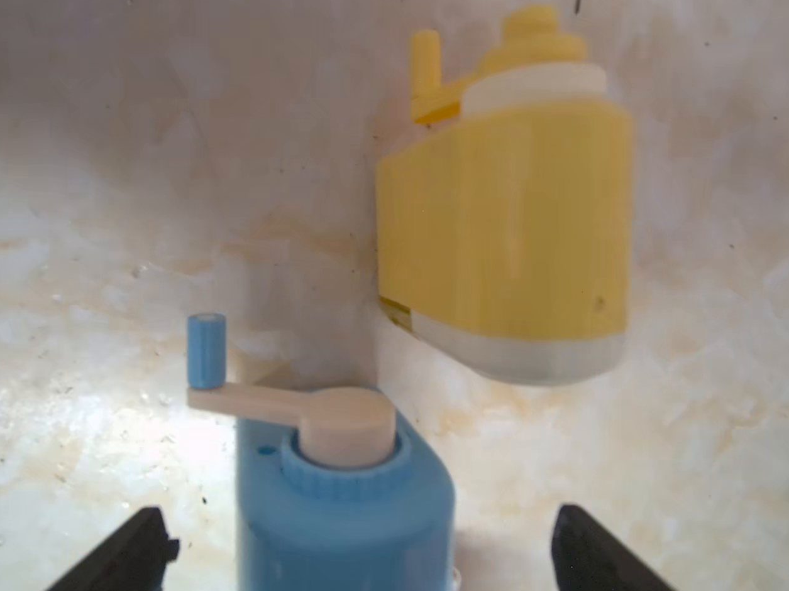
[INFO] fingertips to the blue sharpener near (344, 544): 7 millimeters
